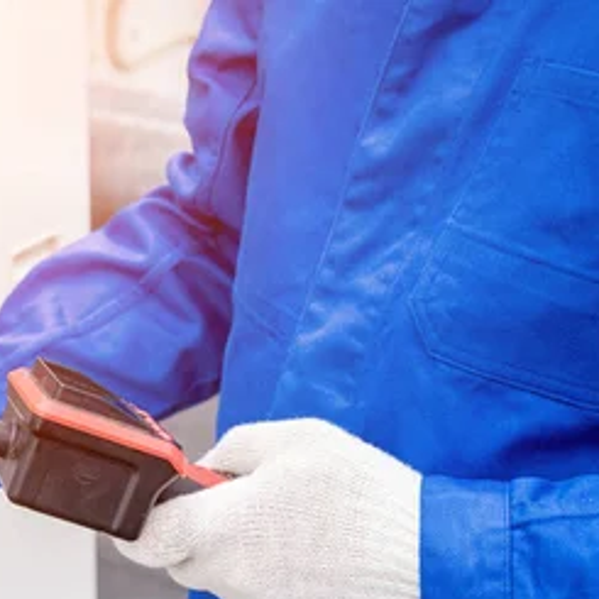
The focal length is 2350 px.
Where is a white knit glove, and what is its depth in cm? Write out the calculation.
Location: (299, 539)
Edge pixels: (157, 507), (419, 573)
Span in pixels = √((419 − 157)² + (573 − 507)²) = 270 px
Real span ≈ 14.7 cm
Depth = focal length × real span / span in pixels = 2350 × 14.7 / 270 = 127.9 cm
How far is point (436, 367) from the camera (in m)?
1.31
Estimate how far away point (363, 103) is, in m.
1.36
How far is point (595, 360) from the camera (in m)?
1.28
